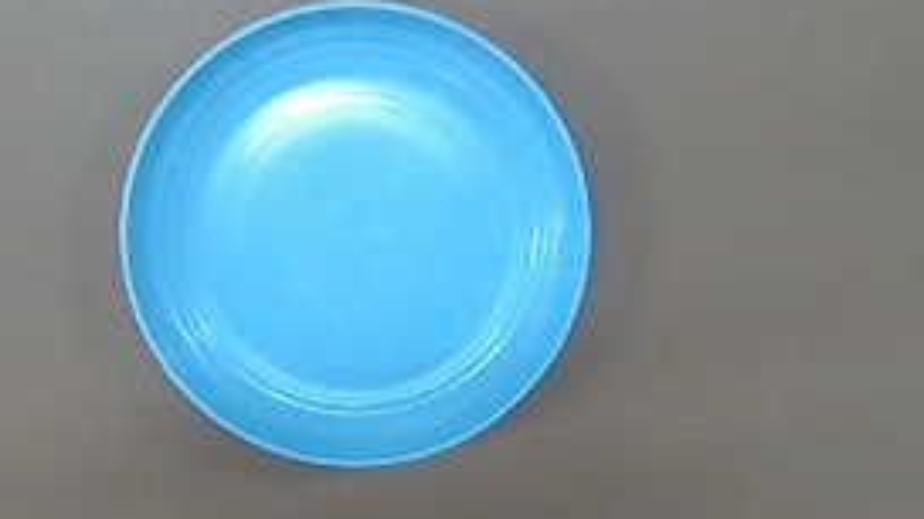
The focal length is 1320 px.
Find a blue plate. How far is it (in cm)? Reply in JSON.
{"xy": [351, 201], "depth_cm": 56.8}
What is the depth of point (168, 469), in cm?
58.9
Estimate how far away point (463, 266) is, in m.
0.570
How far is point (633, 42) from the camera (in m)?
0.565
